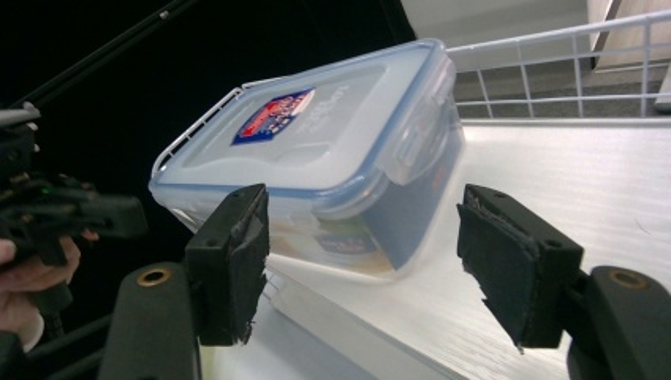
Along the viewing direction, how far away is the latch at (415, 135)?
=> 6.4 inches
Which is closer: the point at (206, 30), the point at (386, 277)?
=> the point at (386, 277)
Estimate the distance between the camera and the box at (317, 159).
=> 6.2 inches
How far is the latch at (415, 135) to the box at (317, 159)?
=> 1.9 inches
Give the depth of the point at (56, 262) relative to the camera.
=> 9.8 inches
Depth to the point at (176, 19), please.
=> 41.0 inches
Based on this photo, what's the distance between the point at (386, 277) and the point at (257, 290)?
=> 3.8 inches
